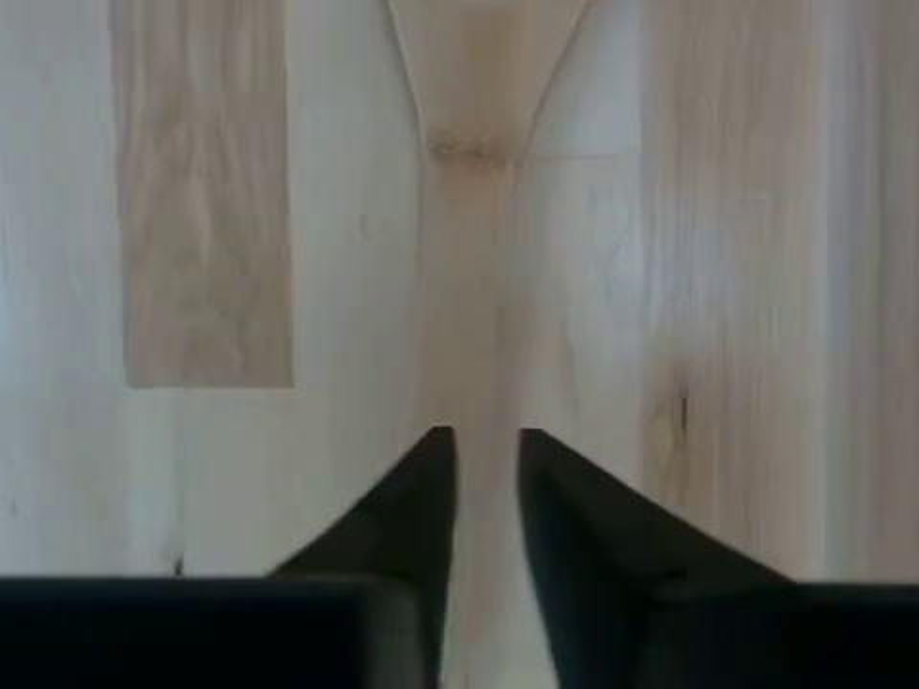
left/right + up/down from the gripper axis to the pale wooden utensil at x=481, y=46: Go 0.002 metres to the right and 0.071 metres up.
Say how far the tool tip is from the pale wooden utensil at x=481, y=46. Estimated at 0.101 metres.
